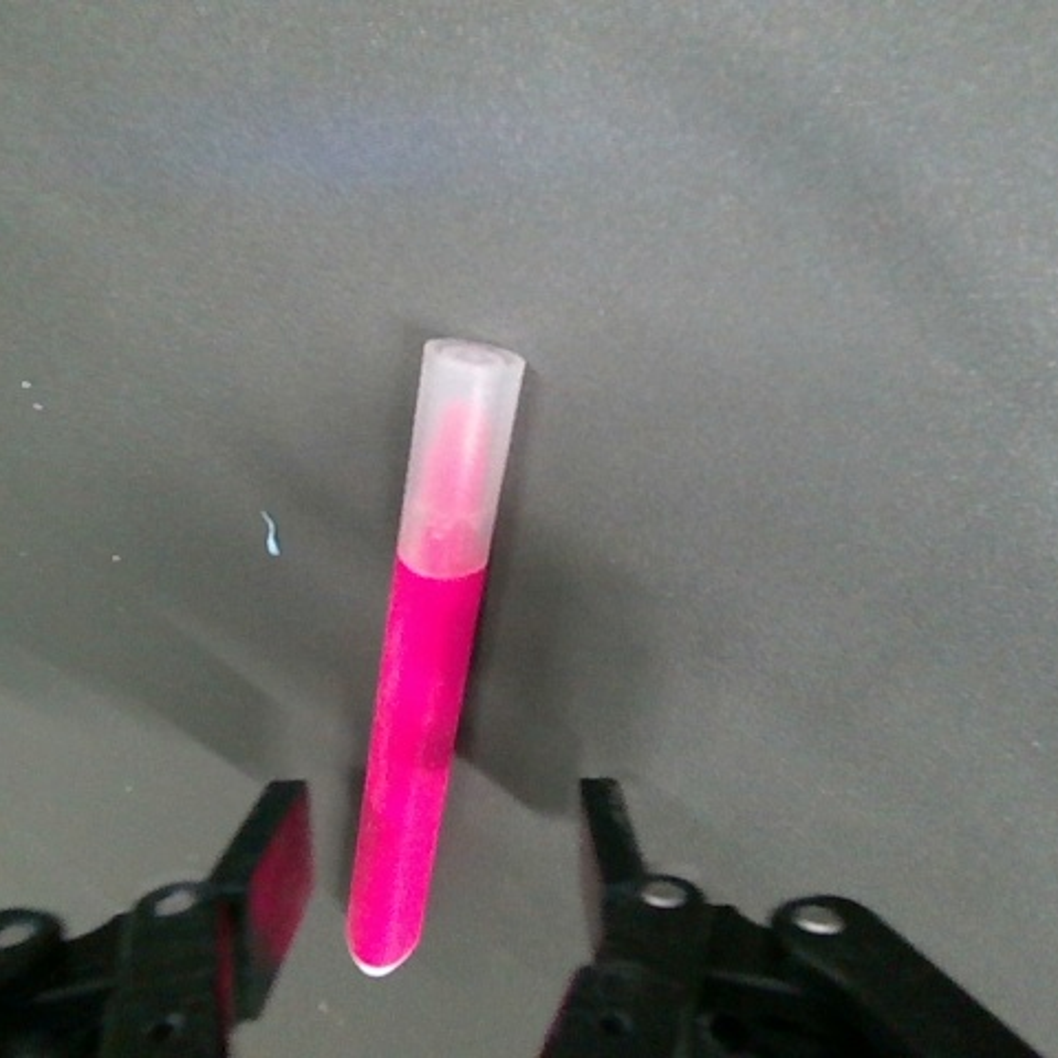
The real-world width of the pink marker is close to 1.5 cm.
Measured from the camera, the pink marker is 15.3 cm away.
